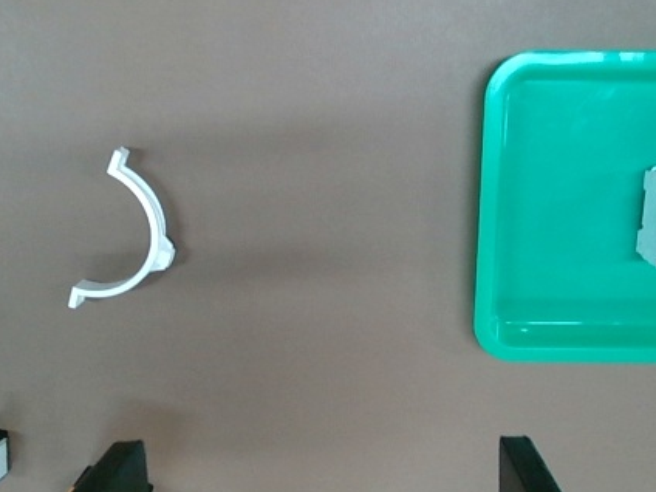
[request] What depth would a depth sensor at the camera report for the green tray at <514, 307>? Measure in mm. No need to be exact.
[reply] roughly 536 mm
[request] Checking: how far is pixel <506, 133> from my camera right now? Measure in mm. No need to be exact.
[reply] roughly 493 mm
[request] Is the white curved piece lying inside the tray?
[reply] No, the white curved piece is lying on the flat surface, outside the tray.
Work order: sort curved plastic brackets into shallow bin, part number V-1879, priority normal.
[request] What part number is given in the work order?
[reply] Part number V-1879
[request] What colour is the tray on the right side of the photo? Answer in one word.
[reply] Green
[request] Give me the depth of pixel <635, 488>. Measure in mm. No need to be exact.
[reply] roughly 580 mm
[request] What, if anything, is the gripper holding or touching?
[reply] The gripper doesn't appear to be holding or touching anything.
